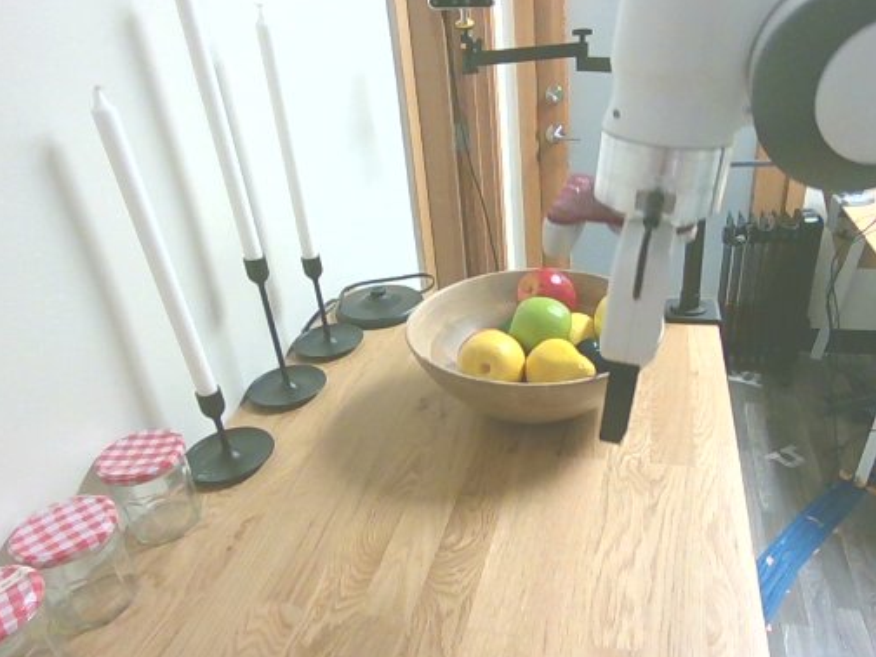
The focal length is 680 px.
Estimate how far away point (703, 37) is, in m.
0.385
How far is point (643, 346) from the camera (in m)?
0.423
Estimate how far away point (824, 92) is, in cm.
31.2
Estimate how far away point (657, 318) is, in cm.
41.4
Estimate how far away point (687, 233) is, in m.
0.463
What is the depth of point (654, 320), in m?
0.415
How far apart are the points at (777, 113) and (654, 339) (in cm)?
14.4
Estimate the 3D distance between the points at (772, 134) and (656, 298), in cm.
10.9
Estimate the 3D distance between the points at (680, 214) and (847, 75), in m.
0.143
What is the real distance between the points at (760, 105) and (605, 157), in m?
0.122
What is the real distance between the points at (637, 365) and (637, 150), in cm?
14.4
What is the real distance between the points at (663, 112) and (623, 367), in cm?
17.0
